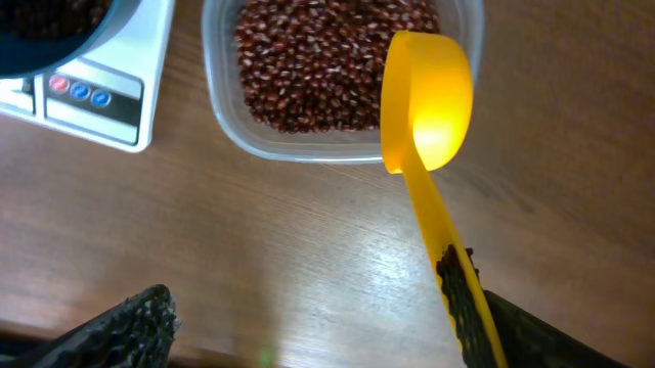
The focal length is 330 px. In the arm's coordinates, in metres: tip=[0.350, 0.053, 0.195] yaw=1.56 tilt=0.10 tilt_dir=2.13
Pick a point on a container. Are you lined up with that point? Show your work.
Container: pixel (333, 147)
Where the gripper would land: (308, 163)
Offset right in the picture ≈ 0.016 m
Offset up in the picture ≈ 0.009 m
Picture right, in the arm's axes = (cos(yaw), sin(yaw)) = (cos(1.56), sin(1.56)) = (0.011, 1.000)
Picture up, in the arm's axes = (-sin(yaw), cos(yaw)) = (-1.000, 0.011)
Move = offset right * picture right + offset up * picture up = 0.016 * (0.011, 1.000) + 0.009 * (-1.000, 0.011) = (-0.009, 0.016) m
New position = tip + move = (0.350, 0.053) + (-0.009, 0.016) = (0.341, 0.069) m
Length of the move = sqrt((-0.009)^2 + 0.016^2) = 0.018 m
Lined up (within 0.02 m)? 0.018 < 0.02, so yes
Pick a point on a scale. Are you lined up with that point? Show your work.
Scale: pixel (89, 100)
Where the gripper would land: (308, 163)
Offset right in the picture ≈ -0.159 m
Offset up in the picture ≈ 0.034 m
Picture right, in the arm's axes = (cos(yaw), sin(yaw)) = (cos(1.56), sin(1.56)) = (0.011, 1.000)
Picture up, in the arm's axes = (-sin(yaw), cos(yaw)) = (-1.000, 0.011)
Move = offset right * picture right + offset up * picture up = -0.159 * (0.011, 1.000) + 0.034 * (-1.000, 0.011) = (-0.036, -0.159) m
New position = tip + move = (0.350, 0.053) + (-0.036, -0.159) = (0.314, -0.106) m
Length of the move = sqrt((-0.036)^2 + (-0.159)^2) = 0.163 m
Lined up (within 0.02 m)? 0.163 >= 0.02, so no
